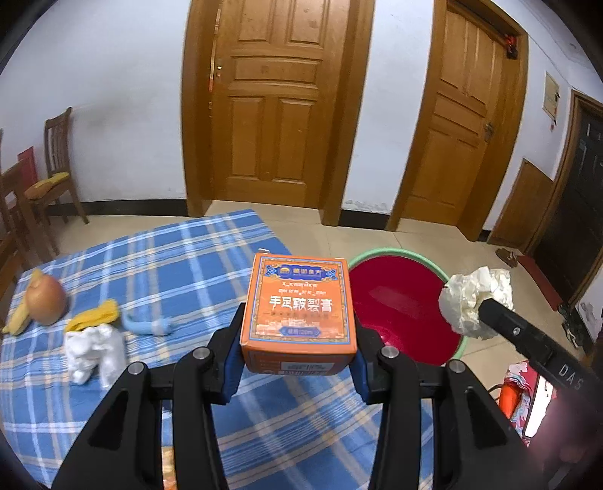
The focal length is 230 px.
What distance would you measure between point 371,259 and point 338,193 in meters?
1.02

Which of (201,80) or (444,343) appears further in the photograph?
(201,80)

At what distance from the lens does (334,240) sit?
1374 mm

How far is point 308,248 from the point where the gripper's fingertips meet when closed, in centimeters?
115.4

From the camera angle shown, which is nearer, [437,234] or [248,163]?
[248,163]

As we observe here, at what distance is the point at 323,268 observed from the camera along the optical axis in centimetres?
9.7

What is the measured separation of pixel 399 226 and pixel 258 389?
1.64m

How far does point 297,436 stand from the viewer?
155mm

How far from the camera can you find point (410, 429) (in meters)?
0.04

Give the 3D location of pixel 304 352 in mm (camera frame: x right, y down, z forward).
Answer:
(2, 36, 75)

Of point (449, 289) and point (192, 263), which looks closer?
point (449, 289)

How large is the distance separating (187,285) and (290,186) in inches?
52.97

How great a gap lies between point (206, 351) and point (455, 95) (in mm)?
1874

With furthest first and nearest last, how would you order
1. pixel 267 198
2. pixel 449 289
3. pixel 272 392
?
pixel 267 198 → pixel 272 392 → pixel 449 289

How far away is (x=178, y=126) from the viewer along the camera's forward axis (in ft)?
3.42

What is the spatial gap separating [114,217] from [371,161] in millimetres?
1819

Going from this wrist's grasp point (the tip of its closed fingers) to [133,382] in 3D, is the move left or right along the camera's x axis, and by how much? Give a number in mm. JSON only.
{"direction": "left", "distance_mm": 54}

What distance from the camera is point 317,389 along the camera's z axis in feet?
0.64

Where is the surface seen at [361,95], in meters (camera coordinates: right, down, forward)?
(0.323, -0.797, 0.980)

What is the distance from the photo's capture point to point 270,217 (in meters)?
1.49

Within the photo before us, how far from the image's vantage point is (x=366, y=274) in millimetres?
410

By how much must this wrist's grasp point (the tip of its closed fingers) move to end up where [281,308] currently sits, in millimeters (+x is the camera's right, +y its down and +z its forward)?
(-6, -13, -46)

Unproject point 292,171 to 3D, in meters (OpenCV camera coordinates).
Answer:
(-0.041, -0.513, 1.480)

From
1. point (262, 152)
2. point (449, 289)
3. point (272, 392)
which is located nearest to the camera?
point (449, 289)

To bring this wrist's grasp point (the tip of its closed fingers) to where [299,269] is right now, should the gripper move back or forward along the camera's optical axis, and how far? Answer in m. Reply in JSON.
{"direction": "back", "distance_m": 0.034}

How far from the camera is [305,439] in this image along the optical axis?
153 millimetres

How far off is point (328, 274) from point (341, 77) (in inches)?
55.53
